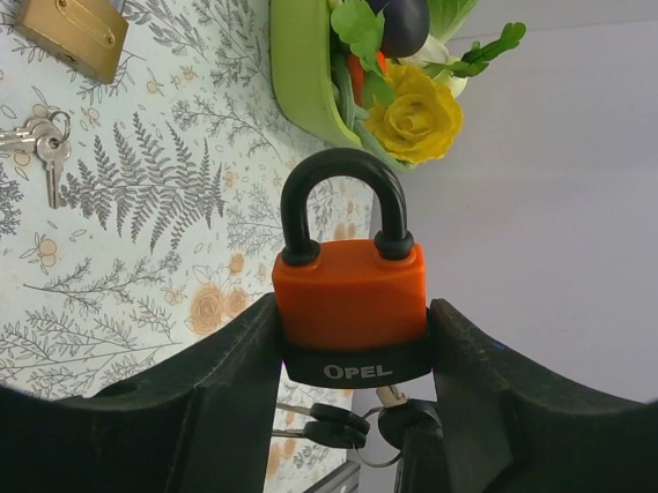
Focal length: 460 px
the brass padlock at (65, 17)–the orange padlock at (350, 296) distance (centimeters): 26
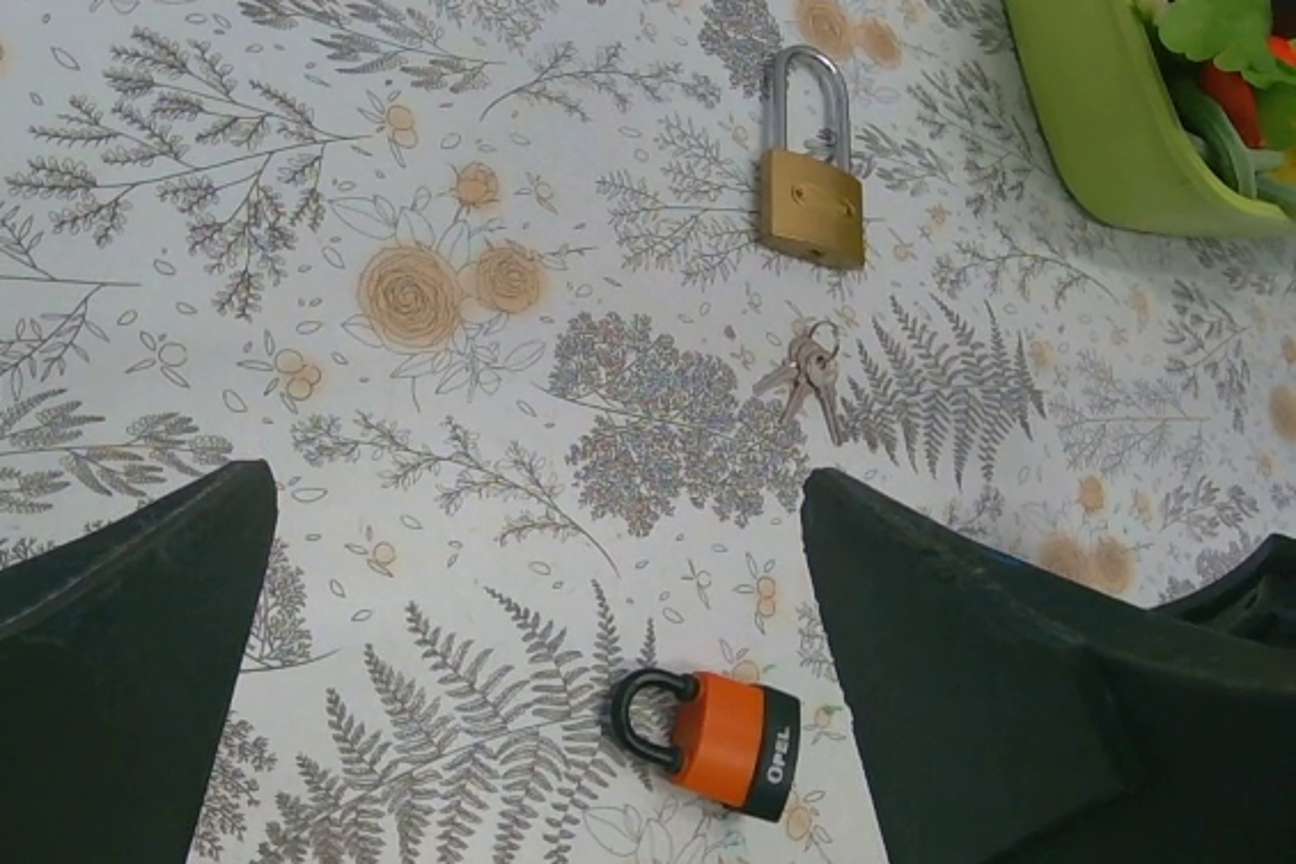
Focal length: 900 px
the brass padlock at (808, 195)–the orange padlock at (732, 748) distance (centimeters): 24
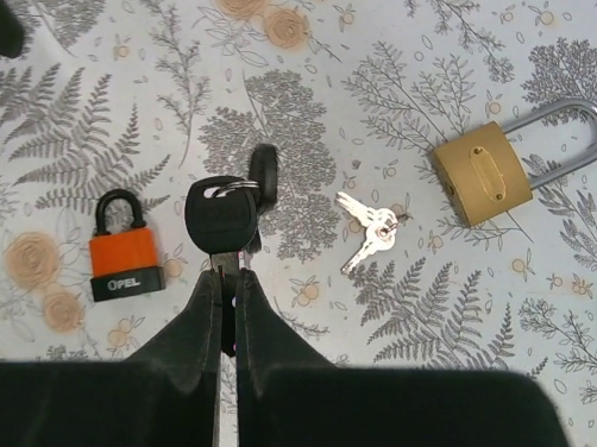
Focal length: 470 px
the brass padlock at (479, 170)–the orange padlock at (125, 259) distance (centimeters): 23
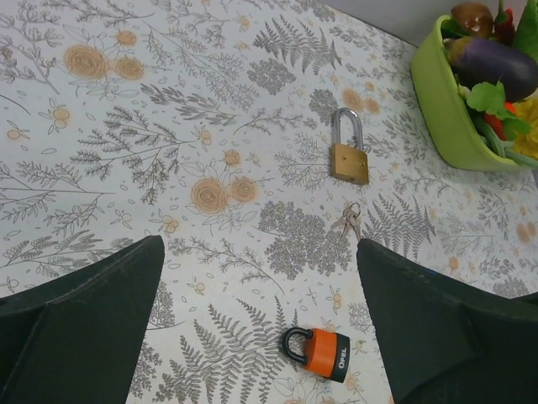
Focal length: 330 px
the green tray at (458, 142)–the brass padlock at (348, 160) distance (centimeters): 21
